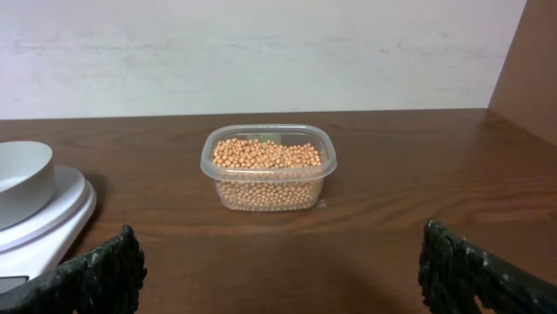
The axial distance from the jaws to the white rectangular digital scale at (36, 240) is 146 millimetres.
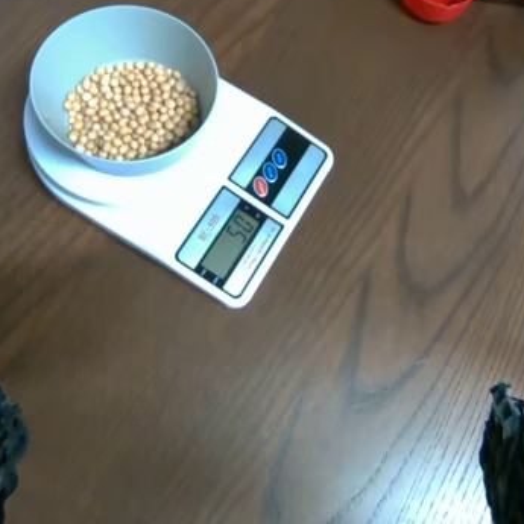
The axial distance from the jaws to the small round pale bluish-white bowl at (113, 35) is 308 millimetres.
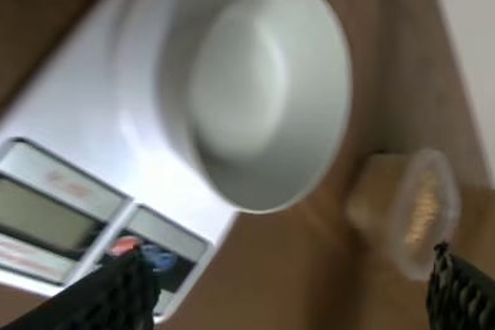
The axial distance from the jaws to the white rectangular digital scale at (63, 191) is 94 millimetres.
